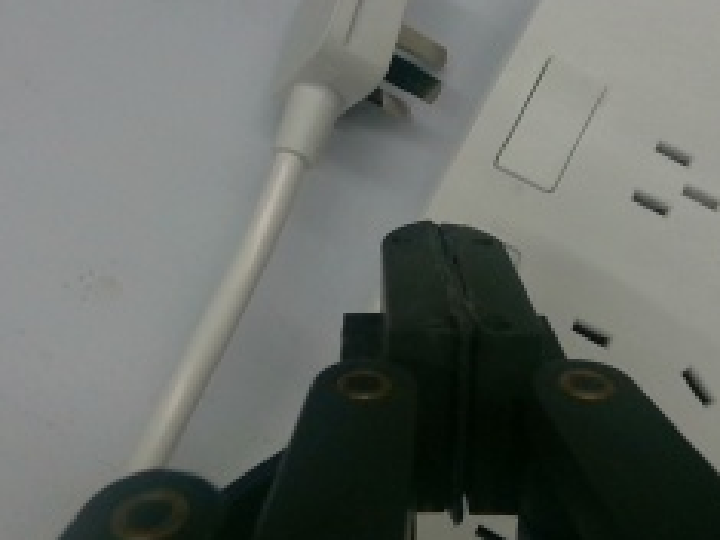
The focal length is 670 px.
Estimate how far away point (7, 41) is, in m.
0.180
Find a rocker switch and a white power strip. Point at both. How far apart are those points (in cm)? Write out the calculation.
Rocker switch: pixel (549, 124), depth ≈ 14.5 cm
White power strip: pixel (663, 222), depth ≈ 14.0 cm
Difference across the image ≈ 3.1 cm
Depth difference = 14.5 − 14.0 = 0.5 cm
Straight-line distance = √(difference across the image² + depth difference²) = √(3.1² + 0.5²) = 3.1 cm
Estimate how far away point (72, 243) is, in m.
0.166
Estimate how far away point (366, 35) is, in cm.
14.1
